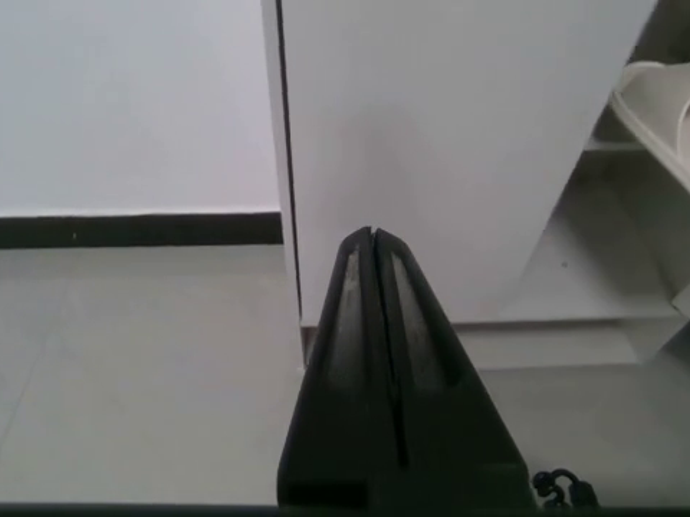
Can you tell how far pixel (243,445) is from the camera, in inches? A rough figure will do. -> 25
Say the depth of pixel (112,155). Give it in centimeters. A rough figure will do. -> 72
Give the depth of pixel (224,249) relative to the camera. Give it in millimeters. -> 848
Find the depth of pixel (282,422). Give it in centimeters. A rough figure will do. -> 66
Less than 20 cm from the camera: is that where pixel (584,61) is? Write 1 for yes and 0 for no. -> 0
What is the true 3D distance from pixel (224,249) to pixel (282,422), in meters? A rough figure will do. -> 0.34
